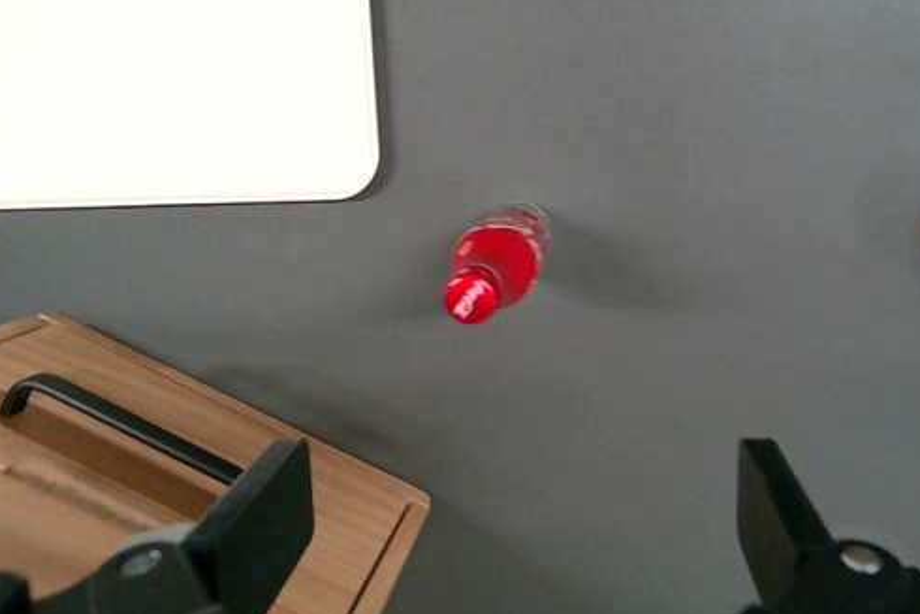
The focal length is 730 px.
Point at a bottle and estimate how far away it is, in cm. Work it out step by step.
Pixel: (501, 251)
Opposite edges: (456, 249), (536, 278)
Size in the image = sqrt((536 - 456)^2 + (278 - 249)^2) = 85 px
True size ≈ 5.1 cm
Depth = focal length * true size / size in the image = 730 * 5.1 / 85 = 43.8 cm
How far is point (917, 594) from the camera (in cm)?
9.2
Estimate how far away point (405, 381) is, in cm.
56.7
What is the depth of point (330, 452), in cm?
56.4
